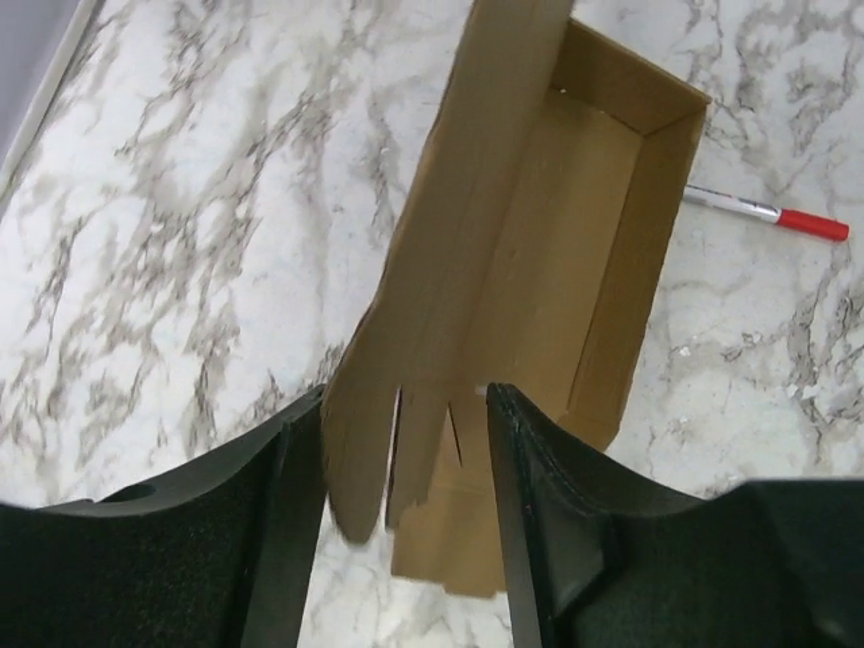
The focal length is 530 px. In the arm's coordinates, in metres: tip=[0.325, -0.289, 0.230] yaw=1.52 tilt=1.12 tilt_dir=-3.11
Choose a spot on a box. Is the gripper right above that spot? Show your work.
Box: pixel (523, 266)
Spot straight below the gripper: (474, 432)
Gap right in the image ~ 0.035 m
Gap up in the image ~ 0.087 m
Image right, in the arm's axes = (cos(yaw), sin(yaw)) = (cos(1.52), sin(1.52)) = (0.051, 0.999)
Image up, in the arm's axes = (-sin(yaw), cos(yaw)) = (-0.999, 0.051)
Move = gap right * image right + gap up * image up = 0.035 * (0.051, 0.999) + 0.087 * (-0.999, 0.051) = (-0.085, 0.039) m
Goal = tip + move = (0.325, -0.289) + (-0.085, 0.039) = (0.240, -0.250) m
Length of the move = sqrt((-0.085)**2 + 0.039**2) = 0.094 m
Lined up (within 0.02 m)? 0.094 >= 0.02, so no
